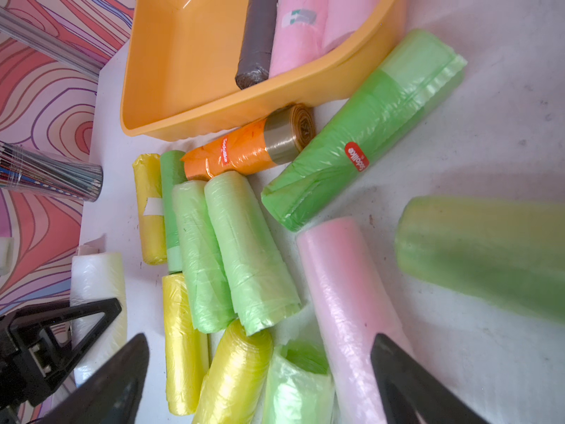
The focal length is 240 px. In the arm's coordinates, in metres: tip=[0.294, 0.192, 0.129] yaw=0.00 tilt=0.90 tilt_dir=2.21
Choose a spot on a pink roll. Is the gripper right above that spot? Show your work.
Pink roll: at (342, 293)
Going straight down, the gripper lands at: (332, 317)
Error right in the image ≈ 0.008 m
Error up in the image ≈ 0.014 m
Image right, in the arm's axes = (cos(yaw), sin(yaw)) = (cos(0.00), sin(0.00)) = (1.000, 0.000)
Image up, in the arm's axes = (-sin(yaw), cos(yaw)) = (0.000, 1.000)
Move = error right × image right + error up × image up = 0.008 × (1.000, 0.000) + 0.014 × (0.000, 1.000) = (0.008, 0.014) m
New position = tip + move = (0.294, 0.192) + (0.008, 0.014) = (0.302, 0.206) m
Distance to move = √(0.008² + 0.014²) = 0.016 m
Lined up (within 0.02 m)? 0.016 < 0.02, so yes
